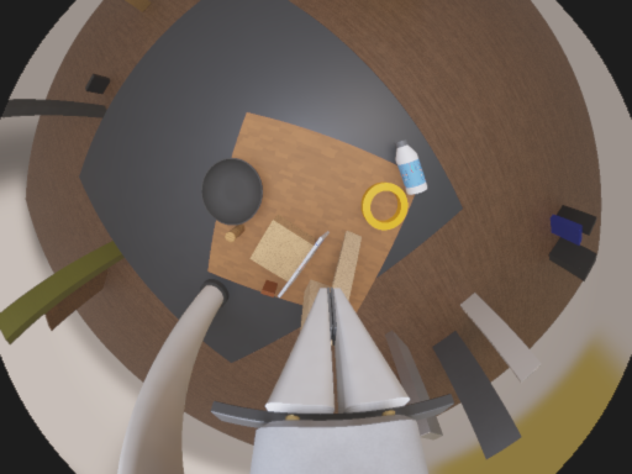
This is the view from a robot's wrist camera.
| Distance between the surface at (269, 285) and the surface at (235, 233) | 6.7 inches |
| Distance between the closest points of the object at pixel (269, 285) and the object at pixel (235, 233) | 5.6 inches |
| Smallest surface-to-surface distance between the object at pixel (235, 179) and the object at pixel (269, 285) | 6.7 inches |
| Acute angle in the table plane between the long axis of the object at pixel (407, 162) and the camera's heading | 25 deg |
